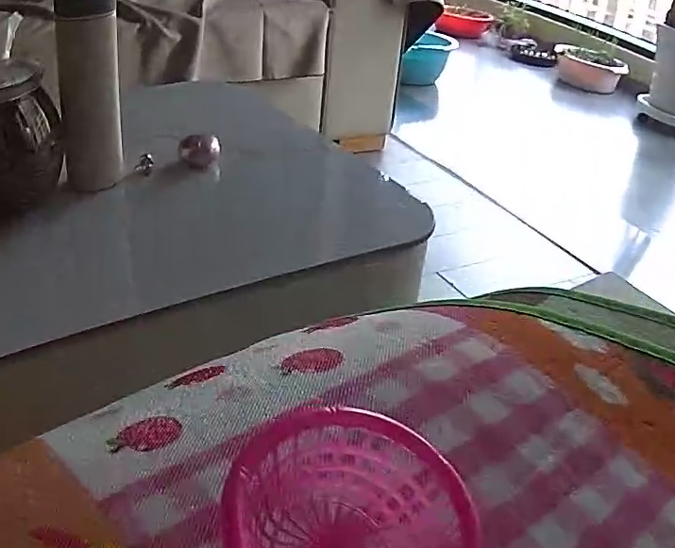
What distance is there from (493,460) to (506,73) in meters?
2.996

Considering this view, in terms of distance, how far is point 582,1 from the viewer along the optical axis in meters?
3.296

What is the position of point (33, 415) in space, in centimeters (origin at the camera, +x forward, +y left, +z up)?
(51.7, 24.5, -10.7)

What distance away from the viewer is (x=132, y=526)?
0.227 m

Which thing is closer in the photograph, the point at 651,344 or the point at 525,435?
the point at 525,435

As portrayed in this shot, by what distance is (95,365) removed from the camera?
0.539m

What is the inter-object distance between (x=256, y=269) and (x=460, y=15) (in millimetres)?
3317

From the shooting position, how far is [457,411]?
289 mm

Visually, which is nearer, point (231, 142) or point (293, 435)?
point (293, 435)

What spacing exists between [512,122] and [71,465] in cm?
234.4

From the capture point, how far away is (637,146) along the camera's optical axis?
2.400 meters

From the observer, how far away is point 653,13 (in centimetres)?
296.6

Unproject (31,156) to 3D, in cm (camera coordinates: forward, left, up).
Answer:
(66.2, 30.9, 12.9)

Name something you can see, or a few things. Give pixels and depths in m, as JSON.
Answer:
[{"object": "grey bench", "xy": [237, 208], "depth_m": 0.722}, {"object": "pink toy sieve", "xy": [355, 543], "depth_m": 0.218}, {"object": "cartoon play mat", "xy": [662, 416], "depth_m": 0.304}]

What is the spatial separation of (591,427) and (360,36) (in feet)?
5.186

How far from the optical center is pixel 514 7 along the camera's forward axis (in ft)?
11.662

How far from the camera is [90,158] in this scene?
0.725 meters
